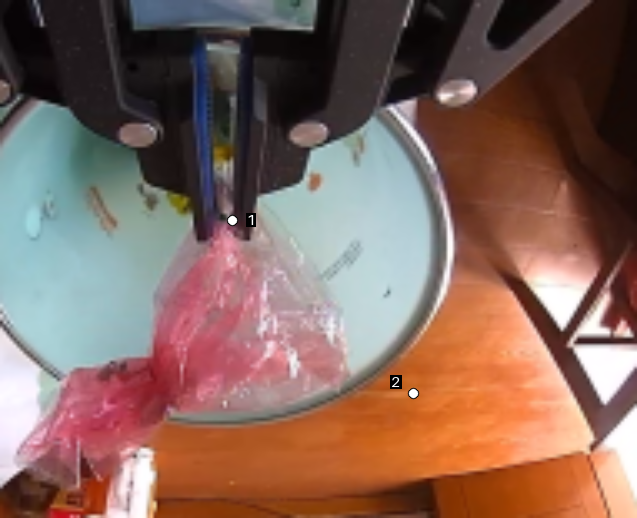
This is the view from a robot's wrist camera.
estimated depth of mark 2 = 51.5 inches
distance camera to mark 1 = 4.5 inches
